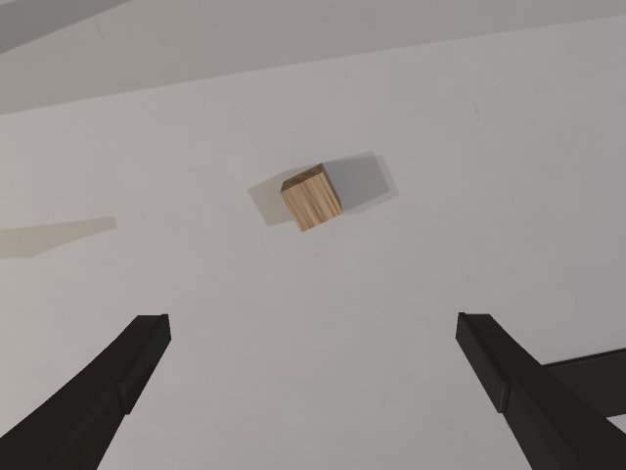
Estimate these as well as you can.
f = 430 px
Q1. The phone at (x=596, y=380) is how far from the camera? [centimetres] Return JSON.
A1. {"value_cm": 42.0}

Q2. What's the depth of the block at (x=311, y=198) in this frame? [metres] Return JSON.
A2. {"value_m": 0.328}

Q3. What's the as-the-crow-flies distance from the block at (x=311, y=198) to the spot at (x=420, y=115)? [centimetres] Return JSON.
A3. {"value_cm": 11.0}

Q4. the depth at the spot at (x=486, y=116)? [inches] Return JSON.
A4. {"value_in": 13.4}

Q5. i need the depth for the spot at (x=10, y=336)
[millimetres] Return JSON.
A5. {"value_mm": 416}

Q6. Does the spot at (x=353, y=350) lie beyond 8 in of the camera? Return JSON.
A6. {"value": true}

